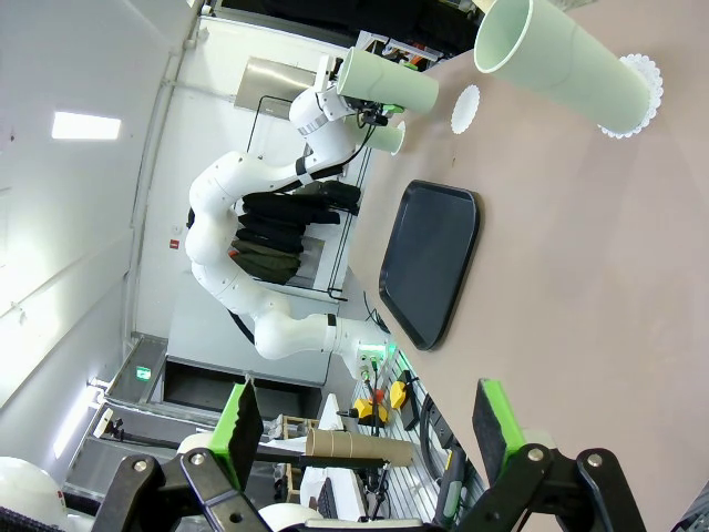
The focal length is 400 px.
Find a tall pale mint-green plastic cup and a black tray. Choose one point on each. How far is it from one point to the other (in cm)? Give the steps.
Tall pale mint-green plastic cup: pixel (530, 44), depth ~ 24.1 cm
Black tray: pixel (437, 226), depth ~ 69.1 cm
Offset in the image plane ~ 8.5 cm
Depth offset = 69.1 - 24.1 = 45.0 cm
Distance = sqrt(offset in the image plane**2 + depth offset**2) = sqrt(8.5**2 + 45.0**2) = 45.8 cm
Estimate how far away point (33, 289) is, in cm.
215.7
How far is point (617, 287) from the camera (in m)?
0.305
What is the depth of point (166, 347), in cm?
448.7
